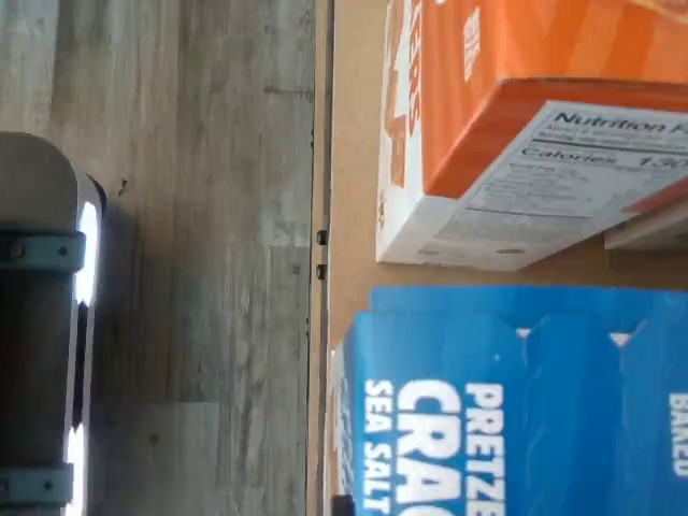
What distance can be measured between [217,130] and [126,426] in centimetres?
48.6

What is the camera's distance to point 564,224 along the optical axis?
219 millimetres

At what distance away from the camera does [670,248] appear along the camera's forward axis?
0.326 m

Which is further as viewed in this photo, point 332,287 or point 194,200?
point 194,200

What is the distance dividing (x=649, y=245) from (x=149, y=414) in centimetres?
83.9

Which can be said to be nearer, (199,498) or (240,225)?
(199,498)

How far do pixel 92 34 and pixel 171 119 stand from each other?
0.636 ft

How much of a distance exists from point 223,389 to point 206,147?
1.282ft

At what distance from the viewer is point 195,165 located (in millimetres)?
1055

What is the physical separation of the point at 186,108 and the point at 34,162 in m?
0.402

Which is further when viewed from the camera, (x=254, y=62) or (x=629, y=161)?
(x=254, y=62)

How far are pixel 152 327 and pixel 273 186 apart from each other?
0.966 feet

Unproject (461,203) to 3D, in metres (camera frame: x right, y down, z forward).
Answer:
(0.034, -0.021, 0.204)

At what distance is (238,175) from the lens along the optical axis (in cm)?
105.9

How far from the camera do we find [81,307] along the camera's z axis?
0.712 meters

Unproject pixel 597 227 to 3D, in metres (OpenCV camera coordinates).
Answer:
(0.083, -0.014, 0.222)

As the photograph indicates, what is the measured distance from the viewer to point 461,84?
0.493ft

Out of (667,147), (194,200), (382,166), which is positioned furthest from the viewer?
(194,200)

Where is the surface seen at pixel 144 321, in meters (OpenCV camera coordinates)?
(-0.324, 0.081, 1.009)

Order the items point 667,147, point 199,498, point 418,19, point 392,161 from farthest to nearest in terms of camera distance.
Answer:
point 199,498, point 392,161, point 418,19, point 667,147

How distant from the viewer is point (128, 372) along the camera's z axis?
0.994 m

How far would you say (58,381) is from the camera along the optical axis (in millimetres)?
675

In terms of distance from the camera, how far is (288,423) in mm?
1002
